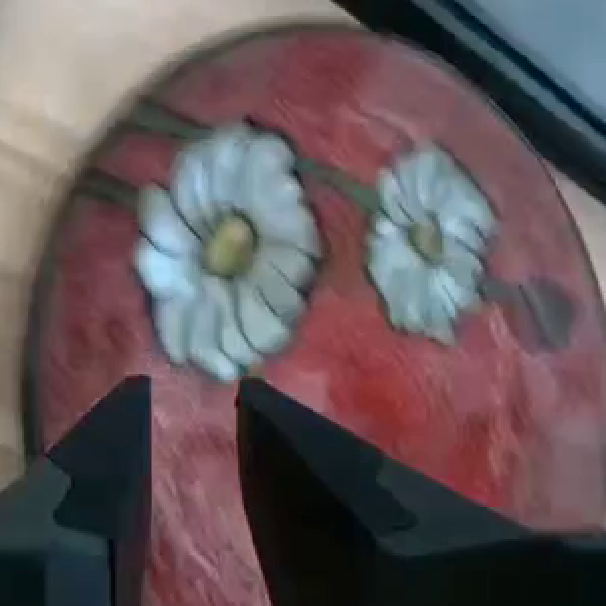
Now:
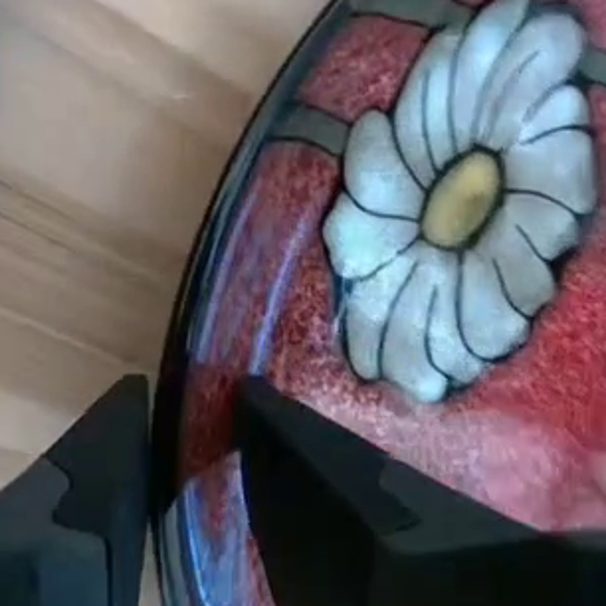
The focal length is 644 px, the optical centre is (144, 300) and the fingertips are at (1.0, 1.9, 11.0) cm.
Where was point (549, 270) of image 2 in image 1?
[300, 295]
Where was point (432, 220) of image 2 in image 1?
[210, 258]
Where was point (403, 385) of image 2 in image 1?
[205, 368]
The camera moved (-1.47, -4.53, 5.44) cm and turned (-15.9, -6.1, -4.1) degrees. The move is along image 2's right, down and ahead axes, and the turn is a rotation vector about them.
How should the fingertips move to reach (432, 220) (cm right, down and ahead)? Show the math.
Same point in image 1: (210, 258)
Lens distortion: small
Without the rotation = (210, 258) rotated by (15.9, 6.1, 4.1) degrees = (297, 76)
Parallax in y = 76 − 220 = -144 px
Pixels from centre = 76 − 300 = -224 px
Depth = (focal length × move down − pixels from centre × move ahead) ÷ parallax = (644 × (-4.53) − (-224) × 5.44) ÷ (-144) = (-2917.32 − (-1218.56)) ÷ (-144) = -1698.76 ÷ (-144) = 11.8 cm
Right of the camera = (x − centre x) × depth ÷ focal length = (432 − 144) × 11.8 ÷ 644 = 5.3 cm
Down from the camera = (y − centre y) × depth ÷ focal length = (220 − 300) × 11.8 ÷ 644 = -1.5 cm
From the fingertips = (right, down, depth) − fingertips = (5.3, -1.5, 11.8) − (1.0, 1.9, 11.0) = (4.3, -3.4, 0.8) cm
Is that point where the fingertips would close? no
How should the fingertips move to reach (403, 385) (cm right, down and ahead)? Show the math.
Same point in image 1: (205, 368)
Lens distortion: small
Without the rotation = (205, 368) rotated by (15.9, 6.1, 4.1) degrees = (278, 194)
Parallax in y = 194 − 385 = -191 px
Pixels from centre = 194 − 300 = -106 px
Depth = (focal length × move down − pixels from centre × move ahead) ÷ parallax = (644 × (-4.53) − (-106) × 5.44) ÷ (-191) = (-2917.32 − (-576.64)) ÷ (-191) = -2340.68 ÷ (-191) = 12.3 cm
Right of the camera = (x − centre x) × depth ÷ focal length = (403 − 144) × 12.3 ÷ 644 = 4.9 cm
Down from the camera = (y − centre y) × depth ÷ focal length = (385 − 300) × 12.3 ÷ 644 = 1.6 cm
From the fingertips = (right, down, depth) − fingertips = (4.9, 1.6, 12.3) − (1.0, 1.9, 11.0) = (3.9, -0.3, 1.3) cm
Is that point where the fingertips would close? maybe
